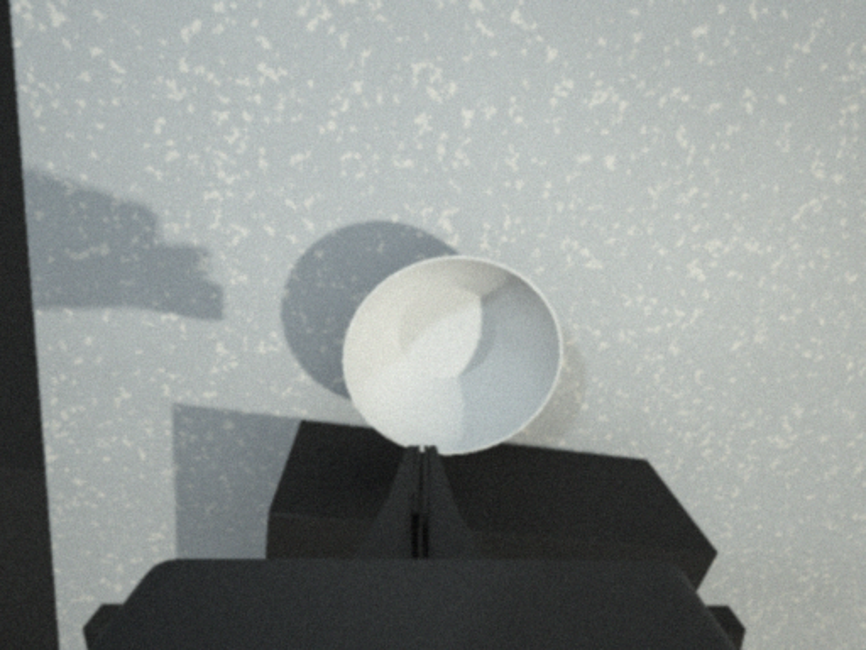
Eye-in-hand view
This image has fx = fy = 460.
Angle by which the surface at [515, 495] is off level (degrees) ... 90
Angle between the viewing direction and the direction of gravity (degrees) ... 22
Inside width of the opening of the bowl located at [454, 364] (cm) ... 9.2
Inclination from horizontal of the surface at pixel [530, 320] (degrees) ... 56
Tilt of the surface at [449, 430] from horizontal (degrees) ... 60
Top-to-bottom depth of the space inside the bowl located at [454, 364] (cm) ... 3.2
